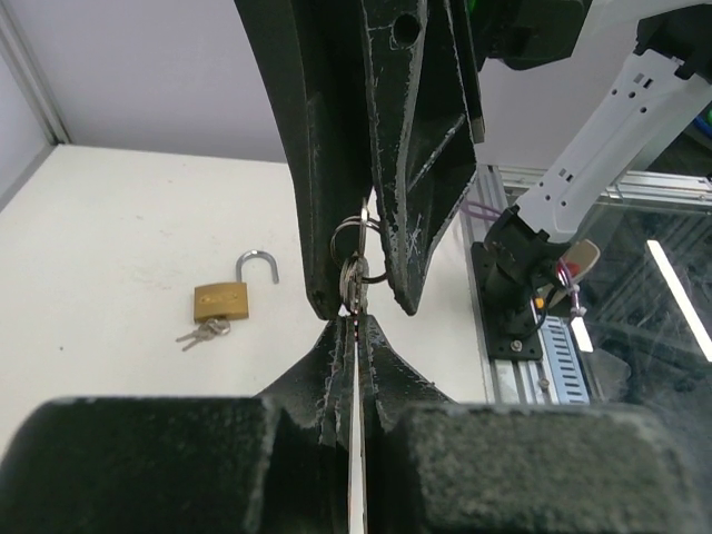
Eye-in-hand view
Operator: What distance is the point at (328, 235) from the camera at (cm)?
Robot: 13.6 centimetres
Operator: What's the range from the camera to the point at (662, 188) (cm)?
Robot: 81.3 centimetres
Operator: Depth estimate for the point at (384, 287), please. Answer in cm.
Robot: 60.9 centimetres
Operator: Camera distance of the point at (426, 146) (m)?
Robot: 0.150 metres
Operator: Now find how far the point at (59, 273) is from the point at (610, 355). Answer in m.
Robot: 0.744 metres
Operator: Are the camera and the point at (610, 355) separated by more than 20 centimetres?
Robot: yes
